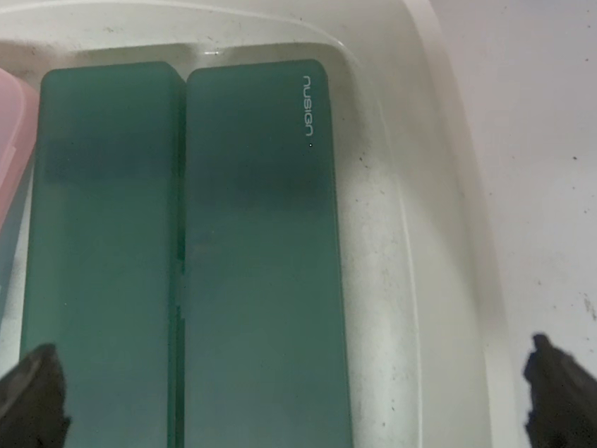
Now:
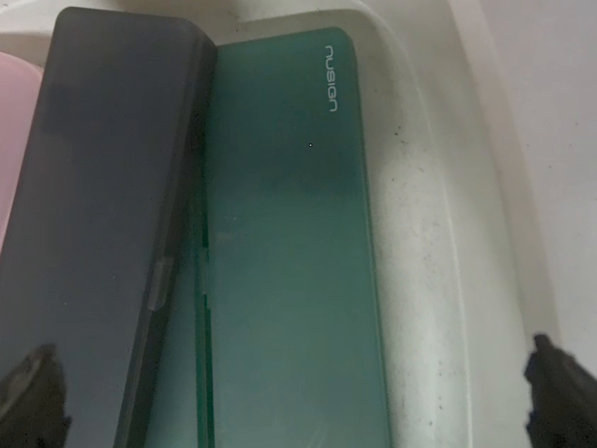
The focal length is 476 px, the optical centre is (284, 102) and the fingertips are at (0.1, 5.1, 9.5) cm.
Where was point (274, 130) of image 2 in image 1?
[251, 150]
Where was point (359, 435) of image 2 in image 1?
[324, 437]
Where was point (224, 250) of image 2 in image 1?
[198, 262]
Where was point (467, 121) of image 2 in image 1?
[435, 151]
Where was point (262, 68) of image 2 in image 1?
[239, 91]
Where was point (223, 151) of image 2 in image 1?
[199, 168]
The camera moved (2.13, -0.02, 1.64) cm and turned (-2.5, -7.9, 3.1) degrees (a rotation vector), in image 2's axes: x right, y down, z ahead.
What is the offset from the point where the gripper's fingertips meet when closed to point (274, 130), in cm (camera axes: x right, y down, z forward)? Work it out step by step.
Same point in image 1: (251, 150)
Lens distortion: small
Without the rotation = (251, 150) rotated by (2.5, 7.9, -3.1) degrees = (319, 129)
Disparity in x = 319 - 274 = 45 px
Pixels from centre = 319 - 284 = 35 px
Depth = (focal length · move right - pixels from centre · move ahead) / disparity = (476 · 2.13 - 35 · 1.64) / 45 = (1013.88 - 57.4) / 45 = 956.48 / 45 = 21.3 cm
Right of the camera = (x - centre x) · depth / focal length = (274 - 284) · 21.3 / 476 = -0.4 cm
Down from the camera = (y - centre y) · depth / focal length = (130 - 102) · 21.3 / 476 = 1.3 cm
From the fingertips = (right, down, depth) - fingertips = (-0.4, 1.3, 21.3) - (0.1, 5.1, 9.5) = (-0.5, -3.8, 11.8) cm
Between the fingers? no
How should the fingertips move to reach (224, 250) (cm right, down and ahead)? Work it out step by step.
Same point in image 1: (198, 262)
Lens distortion: small
Without the rotation = (198, 262) rotated by (2.5, 7.9, -3.1) degrees = (273, 240)
Disparity in x = 273 - 224 = 49 px
Pixels from centre = 273 - 284 = -11 px
Depth = (focal length · move right - pixels from centre · move ahead) / disparity = (476 · 2.13 - (-11) · 1.64) / 49 = (1013.88 - (-18.04)) / 49 = 1031.92 / 49 = 21.1 cm
Right of the camera ≈ -2.7 cm
Down from the camera ≈ 6.1 cm
From the fingertips = (right, down, depth) - fingertips = (-2.7, 6.1, 21.1) - (0.1, 5.1, 9.5) = (-2.8, 1.0, 11.6) cm
Between the fingers? no
